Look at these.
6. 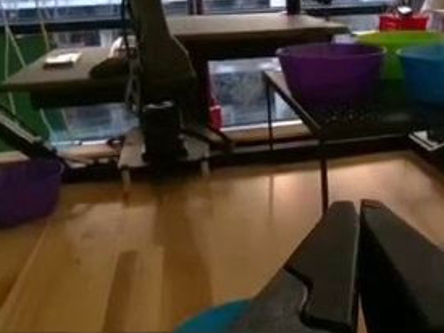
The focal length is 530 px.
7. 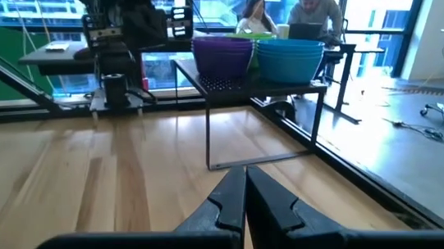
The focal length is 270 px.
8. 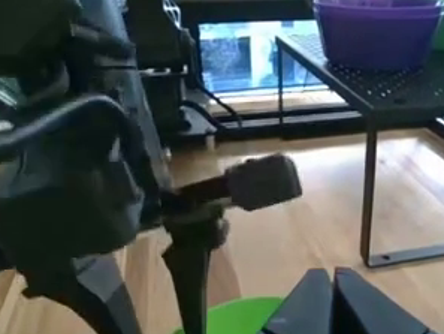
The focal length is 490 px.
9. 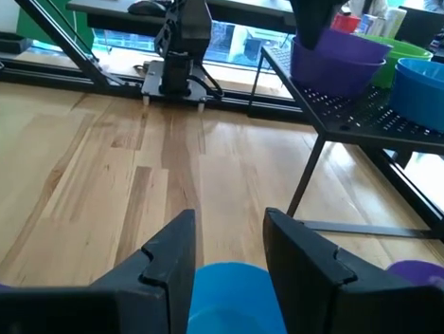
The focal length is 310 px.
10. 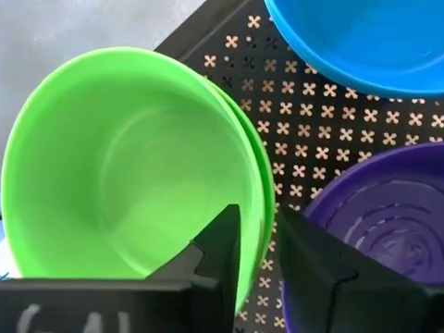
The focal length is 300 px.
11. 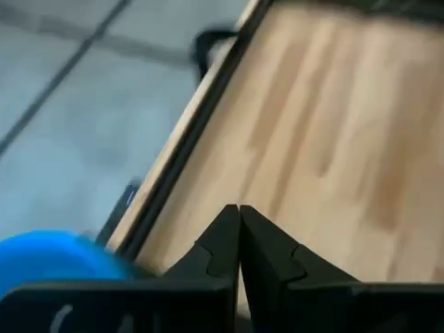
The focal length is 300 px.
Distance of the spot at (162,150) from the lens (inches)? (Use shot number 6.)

Roughly 30.0 in

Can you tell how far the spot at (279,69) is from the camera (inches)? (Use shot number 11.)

Roughly 18.2 in

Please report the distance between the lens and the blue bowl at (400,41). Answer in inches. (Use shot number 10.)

Roughly 5.8 in

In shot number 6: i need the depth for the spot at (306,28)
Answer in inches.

Roughly 48.1 in

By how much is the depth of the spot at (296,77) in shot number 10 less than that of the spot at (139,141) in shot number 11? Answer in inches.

49.3 in

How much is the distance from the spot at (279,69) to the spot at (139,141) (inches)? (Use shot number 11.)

Roughly 42.3 in

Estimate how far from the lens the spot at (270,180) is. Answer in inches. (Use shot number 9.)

Roughly 18.0 in

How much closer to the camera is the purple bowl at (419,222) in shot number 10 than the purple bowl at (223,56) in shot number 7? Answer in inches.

12.6 in

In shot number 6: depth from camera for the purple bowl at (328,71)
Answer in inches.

Roughly 20.1 in

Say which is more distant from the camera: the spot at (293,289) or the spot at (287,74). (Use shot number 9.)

The spot at (287,74)

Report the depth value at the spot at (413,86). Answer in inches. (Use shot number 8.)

Roughly 14.7 in

